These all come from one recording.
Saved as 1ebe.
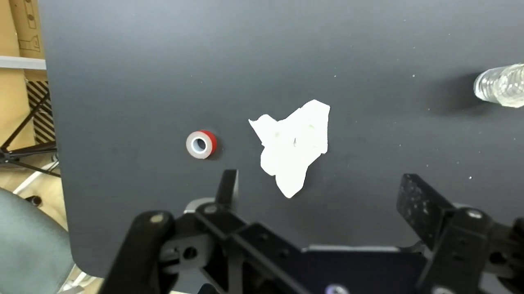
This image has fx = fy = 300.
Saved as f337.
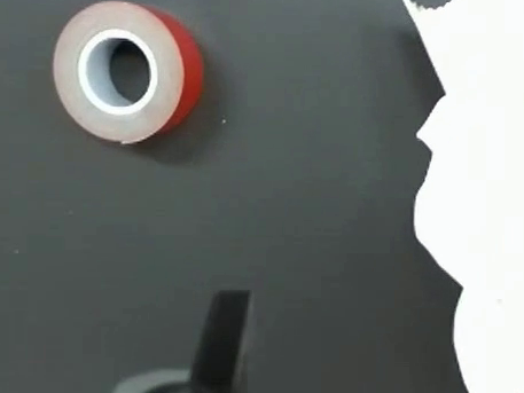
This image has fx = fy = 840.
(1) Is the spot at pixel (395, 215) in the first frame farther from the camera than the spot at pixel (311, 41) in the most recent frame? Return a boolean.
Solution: True
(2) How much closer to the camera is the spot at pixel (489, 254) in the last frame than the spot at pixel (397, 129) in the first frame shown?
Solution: 210 mm.
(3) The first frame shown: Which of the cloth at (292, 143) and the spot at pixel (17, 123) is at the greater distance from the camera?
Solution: The spot at pixel (17, 123).
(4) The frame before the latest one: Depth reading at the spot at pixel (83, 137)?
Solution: ~637 mm.
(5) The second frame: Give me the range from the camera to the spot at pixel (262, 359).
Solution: ~359 mm.
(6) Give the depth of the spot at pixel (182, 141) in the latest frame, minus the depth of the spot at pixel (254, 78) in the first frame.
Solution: -184 mm.
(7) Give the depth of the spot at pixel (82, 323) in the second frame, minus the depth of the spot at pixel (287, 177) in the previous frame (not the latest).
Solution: -157 mm.
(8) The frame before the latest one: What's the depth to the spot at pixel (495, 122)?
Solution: ~468 mm.
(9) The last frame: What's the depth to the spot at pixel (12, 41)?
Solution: ~359 mm.
